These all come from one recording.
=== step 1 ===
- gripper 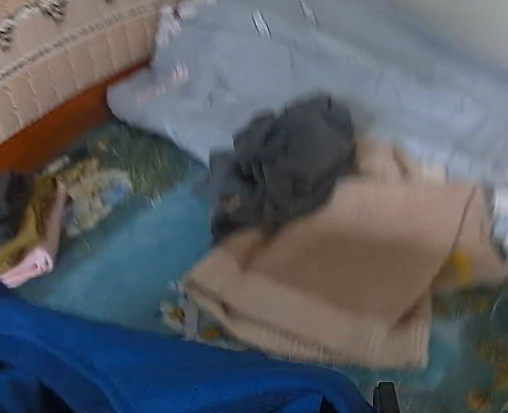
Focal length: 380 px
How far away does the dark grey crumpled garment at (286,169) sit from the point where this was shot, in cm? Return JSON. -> {"value_cm": 51.5}
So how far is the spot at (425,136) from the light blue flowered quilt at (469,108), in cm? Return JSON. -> {"value_cm": 14.8}
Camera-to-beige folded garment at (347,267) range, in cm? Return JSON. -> {"value_cm": 40.7}
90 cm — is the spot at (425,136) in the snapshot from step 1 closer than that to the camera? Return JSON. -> {"value": true}
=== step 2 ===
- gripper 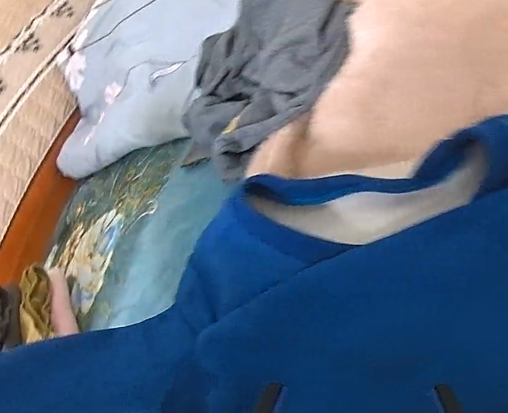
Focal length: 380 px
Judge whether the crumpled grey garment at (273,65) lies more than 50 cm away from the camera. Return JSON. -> {"value": false}
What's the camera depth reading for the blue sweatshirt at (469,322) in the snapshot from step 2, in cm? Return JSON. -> {"value_cm": 14.6}
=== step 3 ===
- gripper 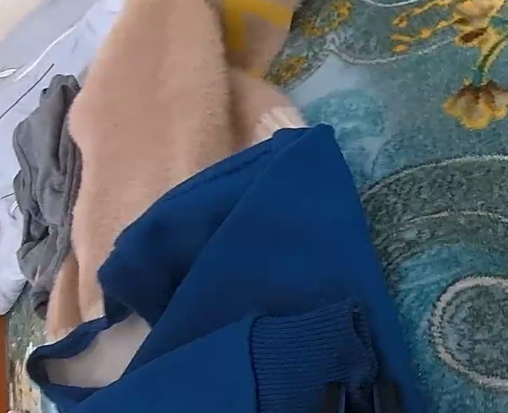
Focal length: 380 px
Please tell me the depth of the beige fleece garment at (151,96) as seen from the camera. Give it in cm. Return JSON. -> {"value_cm": 24.5}
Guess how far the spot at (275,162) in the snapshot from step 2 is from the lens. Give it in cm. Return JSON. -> {"value_cm": 29.3}
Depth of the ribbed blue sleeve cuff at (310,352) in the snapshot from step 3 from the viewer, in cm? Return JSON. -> {"value_cm": 11.4}
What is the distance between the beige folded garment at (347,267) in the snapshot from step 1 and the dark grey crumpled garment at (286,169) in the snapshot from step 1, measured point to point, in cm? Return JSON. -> {"value_cm": 17.2}
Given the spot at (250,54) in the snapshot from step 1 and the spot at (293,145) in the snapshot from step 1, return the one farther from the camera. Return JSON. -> {"value": "spot at (250,54) in the snapshot from step 1"}
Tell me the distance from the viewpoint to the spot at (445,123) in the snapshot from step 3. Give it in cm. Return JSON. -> {"value_cm": 13.9}
